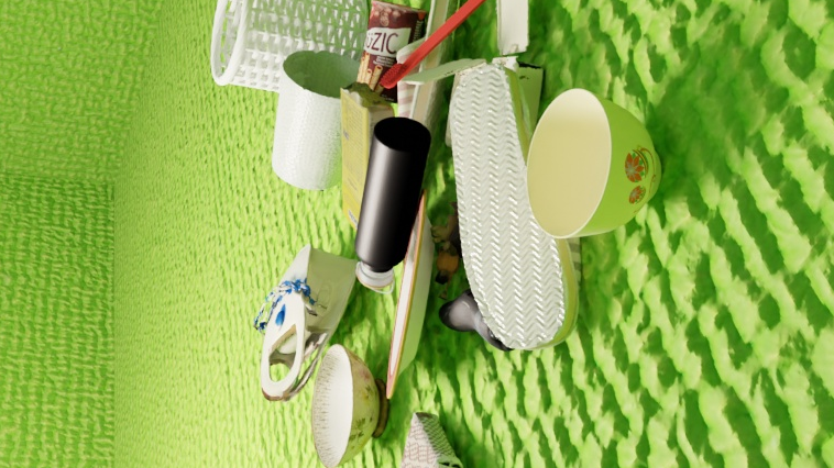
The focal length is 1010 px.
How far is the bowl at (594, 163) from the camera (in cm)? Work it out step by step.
Endpoints: (578, 88), (578, 238)
Physical size ≈ 11.9 cm
Size in pixels = 238 − 88 = 150 px
Depth = focal length × physical size / size in pixels = 1010 × 11.9 / 150 = 80.1 cm
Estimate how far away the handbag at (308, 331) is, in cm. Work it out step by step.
Endpoints: (342, 256), (264, 396)
Physical size ≈ 21.5 cm
Size in pixels = √((342 − 264)² + (396 − 256)²) = 160 px
Depth = focal length × physical size / size in pixels = 1010 × 21.5 / 160 = 135.7 cm
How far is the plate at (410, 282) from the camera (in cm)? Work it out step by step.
Endpoints: (424, 195), (394, 392)
Physical size ≈ 21.8 cm
Size in pixels = √((424 − 394)² + (392 − 195)²) = 199 px
Depth = focal length × physical size / size in pixels = 1010 × 21.8 / 199 = 110.6 cm
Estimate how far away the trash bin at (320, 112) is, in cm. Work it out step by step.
Endpoints: (323, 50), (297, 188)
Physical size ≈ 19.6 cm
Size in pixels = √((323 − 297)² + (188 − 50)²) = 140 px
Depth = focal length × physical size / size in pixels = 1010 × 19.6 / 140 = 141.4 cm
